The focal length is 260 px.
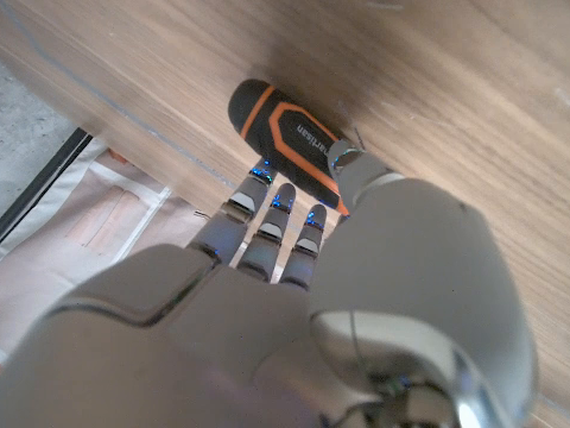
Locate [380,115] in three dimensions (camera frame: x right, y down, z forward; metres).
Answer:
(0.053, -0.050, 0.143)

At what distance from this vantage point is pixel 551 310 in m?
0.189

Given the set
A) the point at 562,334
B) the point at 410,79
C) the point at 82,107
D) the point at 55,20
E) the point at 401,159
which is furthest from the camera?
the point at 82,107

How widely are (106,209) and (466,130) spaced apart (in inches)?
25.06

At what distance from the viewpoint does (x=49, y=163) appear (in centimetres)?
58.9

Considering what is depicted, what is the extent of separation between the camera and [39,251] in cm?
52.8

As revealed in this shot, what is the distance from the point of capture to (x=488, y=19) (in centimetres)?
8.9

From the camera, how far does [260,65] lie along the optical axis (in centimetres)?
16.5

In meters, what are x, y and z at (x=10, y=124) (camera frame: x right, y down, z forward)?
(-0.551, -0.166, 0.560)

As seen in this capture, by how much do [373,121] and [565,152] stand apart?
8.4cm

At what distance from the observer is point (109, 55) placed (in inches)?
10.39

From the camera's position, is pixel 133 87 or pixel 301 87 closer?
pixel 301 87

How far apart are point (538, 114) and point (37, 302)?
71.3cm

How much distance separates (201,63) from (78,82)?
285 millimetres

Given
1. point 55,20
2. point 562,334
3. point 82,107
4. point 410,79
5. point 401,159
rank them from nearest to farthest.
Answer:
point 410,79, point 401,159, point 562,334, point 55,20, point 82,107

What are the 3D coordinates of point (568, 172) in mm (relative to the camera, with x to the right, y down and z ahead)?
(126, -17, 111)

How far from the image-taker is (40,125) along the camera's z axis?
598 mm

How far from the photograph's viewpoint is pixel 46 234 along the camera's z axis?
1.767 feet

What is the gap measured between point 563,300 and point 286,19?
0.244m

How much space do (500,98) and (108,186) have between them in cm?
66.3

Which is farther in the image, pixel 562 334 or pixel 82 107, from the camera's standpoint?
pixel 82 107

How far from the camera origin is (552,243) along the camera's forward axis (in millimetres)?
143

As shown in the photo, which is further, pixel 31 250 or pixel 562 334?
pixel 31 250
